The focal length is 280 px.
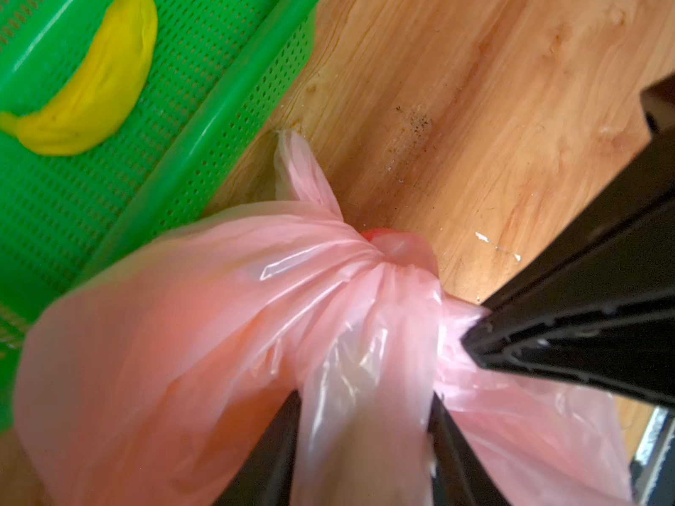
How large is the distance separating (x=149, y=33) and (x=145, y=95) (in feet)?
0.147

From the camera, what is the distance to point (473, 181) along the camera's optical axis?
23.9 centimetres

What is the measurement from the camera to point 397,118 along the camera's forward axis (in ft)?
0.809

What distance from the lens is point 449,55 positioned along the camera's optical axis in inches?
9.82

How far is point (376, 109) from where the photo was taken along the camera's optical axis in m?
0.248

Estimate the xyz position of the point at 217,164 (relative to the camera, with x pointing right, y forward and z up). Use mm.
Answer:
(-86, 213, 61)

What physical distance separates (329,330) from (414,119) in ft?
0.719

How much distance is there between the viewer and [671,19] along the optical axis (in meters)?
0.242

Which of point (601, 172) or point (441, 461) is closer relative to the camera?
point (441, 461)

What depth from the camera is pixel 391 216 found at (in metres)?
0.239

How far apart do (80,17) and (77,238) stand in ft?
0.616

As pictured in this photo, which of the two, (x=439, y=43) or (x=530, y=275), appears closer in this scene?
(x=530, y=275)

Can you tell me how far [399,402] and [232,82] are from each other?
185 millimetres

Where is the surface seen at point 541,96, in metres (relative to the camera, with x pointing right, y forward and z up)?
(0.188, 0.242, 0.134)

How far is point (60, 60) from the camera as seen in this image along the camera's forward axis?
0.864 ft

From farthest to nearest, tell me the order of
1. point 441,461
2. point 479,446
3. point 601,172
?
point 601,172, point 479,446, point 441,461

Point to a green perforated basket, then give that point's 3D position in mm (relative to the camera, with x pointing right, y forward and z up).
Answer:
(212, 131), at (-75, 176, 69)

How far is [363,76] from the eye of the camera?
251 millimetres

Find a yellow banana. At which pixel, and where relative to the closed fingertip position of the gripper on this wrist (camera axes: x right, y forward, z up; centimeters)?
[85, 95], offset (-19.5, 12.9, 15.8)
